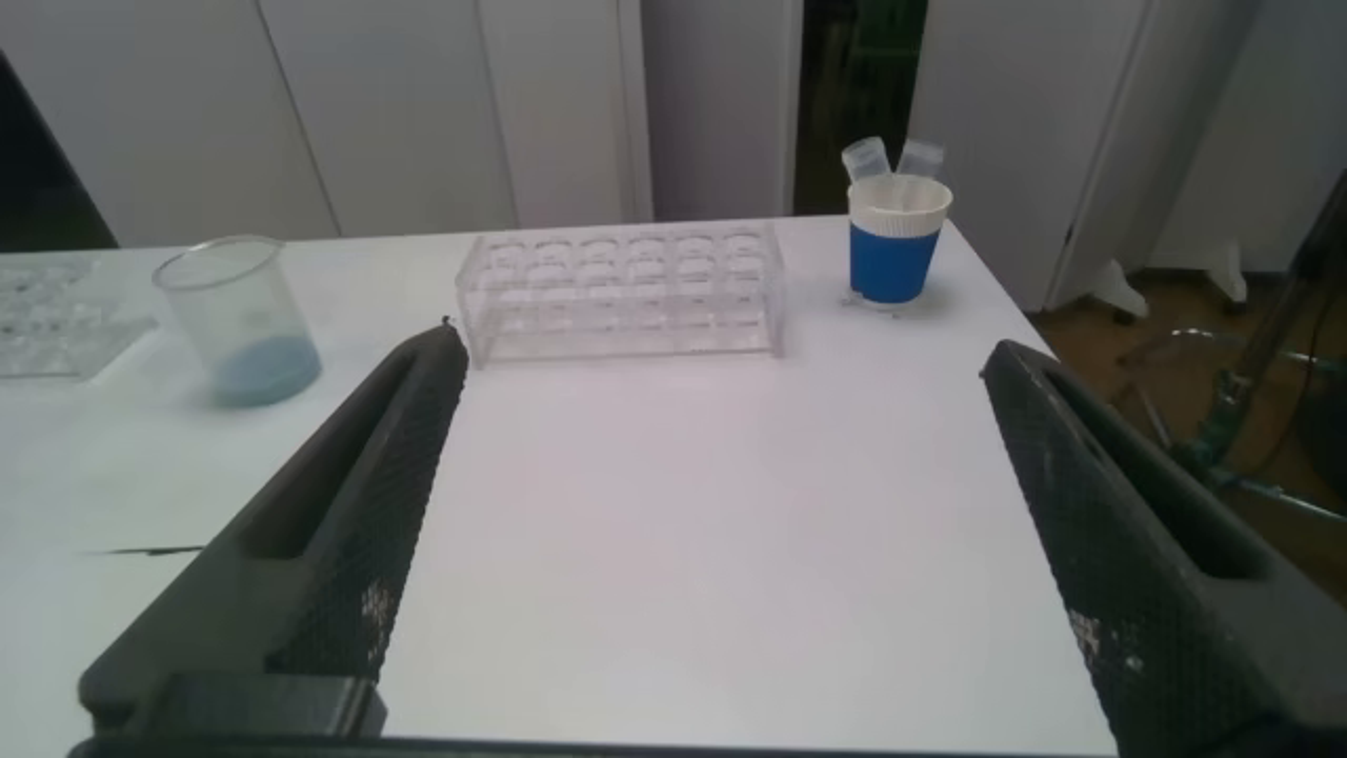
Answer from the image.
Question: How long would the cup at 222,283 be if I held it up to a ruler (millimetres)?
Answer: around 123 millimetres

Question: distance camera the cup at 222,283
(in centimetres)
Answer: around 44.9 centimetres

